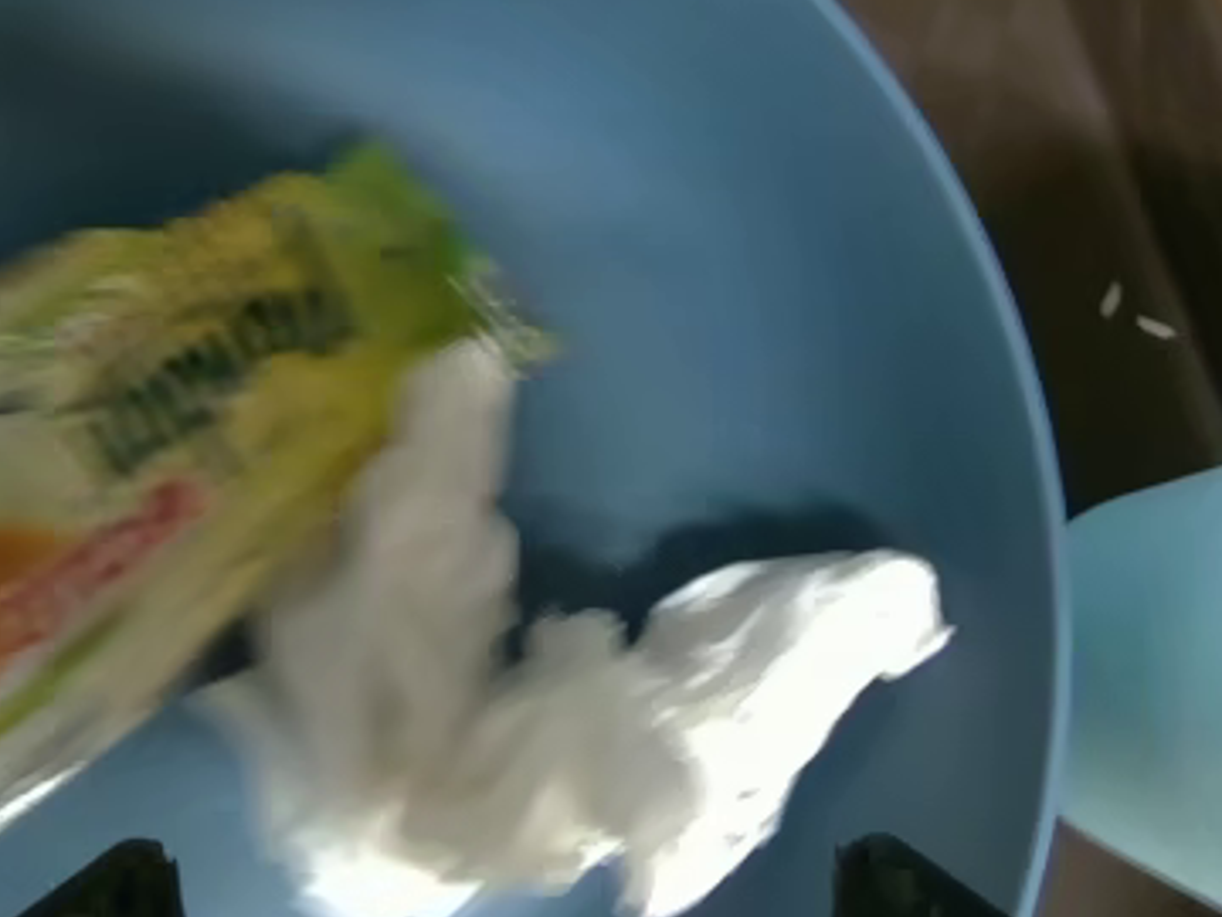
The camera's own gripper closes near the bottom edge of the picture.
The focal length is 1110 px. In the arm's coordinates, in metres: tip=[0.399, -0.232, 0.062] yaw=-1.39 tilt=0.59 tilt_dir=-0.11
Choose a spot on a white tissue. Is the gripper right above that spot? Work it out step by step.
White tissue: at (463, 776)
Spot straight below the gripper: (429, 820)
Offset right in the image ~ 0.004 m
Offset up in the image ~ 0.005 m
Image right, in the arm's axes = (cos(yaw), sin(yaw)) = (cos(-1.39), sin(-1.39)) = (0.180, -0.984)
Image up, in the arm's axes = (-sin(yaw), cos(yaw)) = (0.984, 0.180)
Move = offset right * image right + offset up * image up = 0.004 * (0.180, -0.984) + 0.005 * (0.984, 0.180) = (0.006, -0.003) m
Goal = tip + move = (0.399, -0.232) + (0.006, -0.003) = (0.405, -0.235) m
Length of the move = sqrt(0.006**2 + (-0.003)**2) = 0.007 m
Lined up (within 0.02 m)? 0.007 < 0.02, so yes
